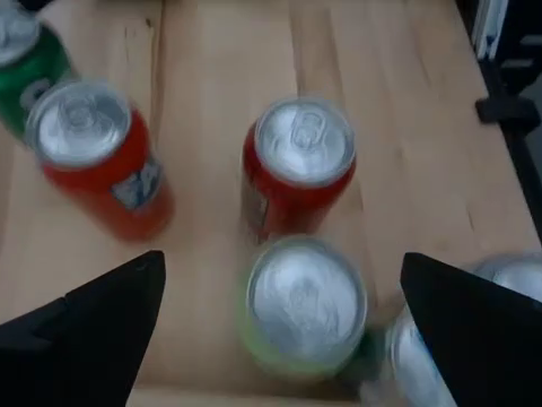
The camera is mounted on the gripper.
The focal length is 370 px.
Operator: Cropping slivers off the image's upper edge, which object is lost sooner, the red can located at (298, 154) or the green can located at (5, 51)?
Robot: The green can
Operator: Going straight to the red can located at (298, 154) from the green can located at (5, 51), does the wrist move toward the image's right or left side?
Robot: Right
Operator: Is this statement true or false: the green can located at (5, 51) is not to the right of the red can located at (298, 154)?
Robot: True
